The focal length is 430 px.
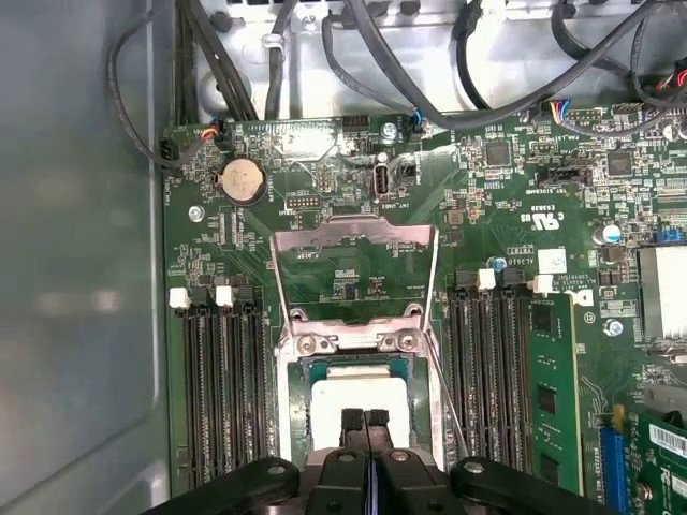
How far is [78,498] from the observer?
5.44 inches

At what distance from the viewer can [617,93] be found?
217 millimetres

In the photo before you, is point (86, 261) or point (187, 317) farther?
point (187, 317)

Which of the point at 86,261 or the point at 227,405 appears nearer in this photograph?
the point at 86,261

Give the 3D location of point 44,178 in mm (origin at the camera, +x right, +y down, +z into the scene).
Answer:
(-89, -25, 127)

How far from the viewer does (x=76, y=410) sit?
0.14 meters

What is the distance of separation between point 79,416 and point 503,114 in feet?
0.69

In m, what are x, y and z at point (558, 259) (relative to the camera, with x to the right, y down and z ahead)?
(0.103, -0.002, 0.201)

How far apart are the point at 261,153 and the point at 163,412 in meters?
0.13

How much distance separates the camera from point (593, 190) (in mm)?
202

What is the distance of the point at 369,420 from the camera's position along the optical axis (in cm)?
14.9

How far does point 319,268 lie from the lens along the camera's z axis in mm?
203

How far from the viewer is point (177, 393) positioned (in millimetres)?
199

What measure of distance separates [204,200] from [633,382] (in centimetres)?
22.1

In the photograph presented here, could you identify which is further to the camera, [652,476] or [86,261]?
[652,476]

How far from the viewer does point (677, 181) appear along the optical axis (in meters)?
0.20

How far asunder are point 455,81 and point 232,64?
115mm

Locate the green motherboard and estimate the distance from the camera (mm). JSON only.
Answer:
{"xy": [483, 215], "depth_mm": 203}

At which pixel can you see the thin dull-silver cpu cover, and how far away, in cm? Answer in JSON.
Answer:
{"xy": [354, 225], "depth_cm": 20.2}
